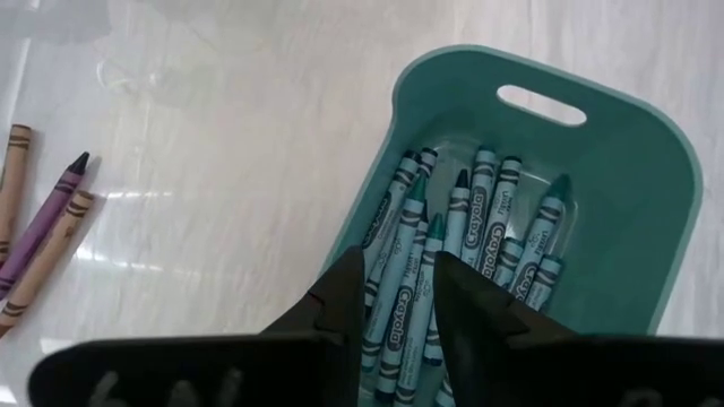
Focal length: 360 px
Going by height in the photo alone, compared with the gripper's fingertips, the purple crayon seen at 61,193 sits higher.
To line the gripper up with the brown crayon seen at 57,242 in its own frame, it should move 182 millimeters to the left and 33 millimeters down.
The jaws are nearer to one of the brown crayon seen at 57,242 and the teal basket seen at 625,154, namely the teal basket.
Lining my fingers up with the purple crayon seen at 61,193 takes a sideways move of 184 millimeters to the left.
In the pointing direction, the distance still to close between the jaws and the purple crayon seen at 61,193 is 97 millimeters.
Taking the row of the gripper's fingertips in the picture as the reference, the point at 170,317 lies below it.
